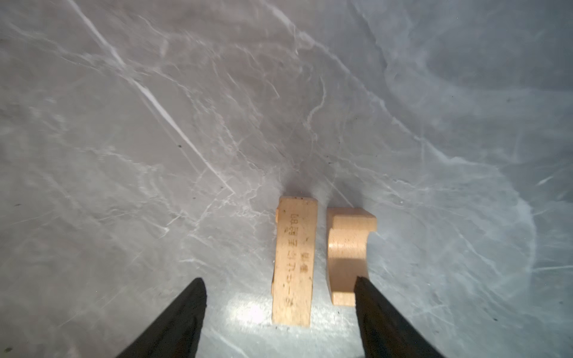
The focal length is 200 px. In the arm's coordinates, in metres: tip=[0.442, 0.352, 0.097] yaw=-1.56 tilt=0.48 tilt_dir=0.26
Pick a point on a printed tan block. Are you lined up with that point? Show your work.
Printed tan block: pixel (292, 263)
Going straight down, the gripper lands at: (284, 258)
Offset right in the picture ≈ 0.006 m
Offset up in the picture ≈ -0.003 m
Picture right, in the arm's axes = (cos(yaw), sin(yaw)) = (cos(-1.56), sin(-1.56)) = (0.011, -1.000)
Picture up, in the arm's axes = (-sin(yaw), cos(yaw)) = (1.000, 0.011)
Move = offset right × picture right + offset up × picture up = 0.006 × (0.011, -1.000) + (-0.003) × (1.000, 0.011) = (-0.003, -0.006) m
Target = tip + move = (0.442, 0.352) + (-0.003, -0.006) = (0.439, 0.346) m
Distance to move = √((-0.003)² + (-0.006)²) = 0.007 m
Lined up (within 0.02 m)? 0.007 < 0.02, so yes
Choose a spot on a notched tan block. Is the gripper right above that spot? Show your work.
Notched tan block: pixel (347, 254)
Going straight down, the gripper lands at: (284, 258)
Offset right in the picture ≈ 0.047 m
Offset up in the picture ≈ -0.009 m
Picture right, in the arm's axes = (cos(yaw), sin(yaw)) = (cos(-1.56), sin(-1.56)) = (0.011, -1.000)
Picture up, in the arm's axes = (-sin(yaw), cos(yaw)) = (1.000, 0.011)
Move = offset right × picture right + offset up × picture up = 0.047 × (0.011, -1.000) + (-0.009) × (1.000, 0.011) = (-0.008, -0.047) m
Target = tip + move = (0.442, 0.352) + (-0.008, -0.047) = (0.434, 0.305) m
Distance to move = √((-0.008)² + (-0.047)²) = 0.048 m
Lined up (within 0.02 m)? 0.048 ≥ 0.02, so no
